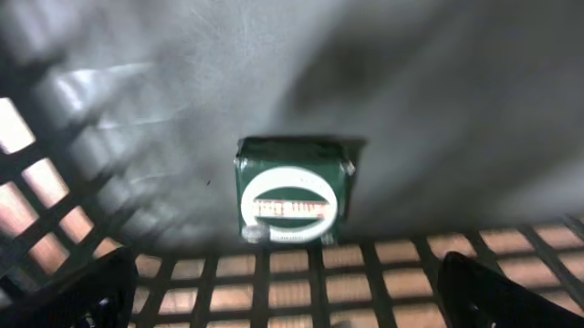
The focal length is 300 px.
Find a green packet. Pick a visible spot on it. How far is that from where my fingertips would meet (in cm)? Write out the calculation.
Where the fingertips would meet: at (291, 268), depth ≈ 9.5 cm
Green packet: at (294, 189), depth ≈ 17.1 cm
Ahead = object depth - fingertip depth = 17.1 - 9.5 = 7.6 cm
Right of the fingertips ≈ 0.1 cm
Down from the fingertips ≈ -1.9 cm
Total distance = √(ahead² + right² + down²) = √(7.6² + 0.1² + (-1.9)²) = 7.8 cm
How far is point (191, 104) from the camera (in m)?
0.168
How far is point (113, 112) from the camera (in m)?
0.168
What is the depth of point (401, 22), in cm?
14.8
